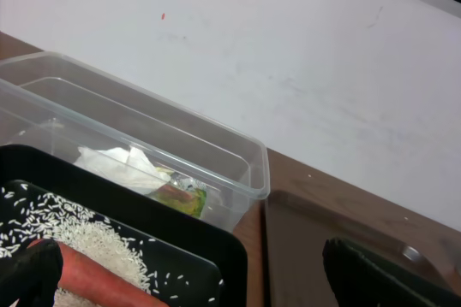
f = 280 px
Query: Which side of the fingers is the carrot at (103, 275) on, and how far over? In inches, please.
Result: Should be 2.8 inches left.
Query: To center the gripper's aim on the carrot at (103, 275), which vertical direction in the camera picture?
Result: The gripper should go down.
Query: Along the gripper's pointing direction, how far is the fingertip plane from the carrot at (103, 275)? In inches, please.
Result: Something like 3.3 inches.
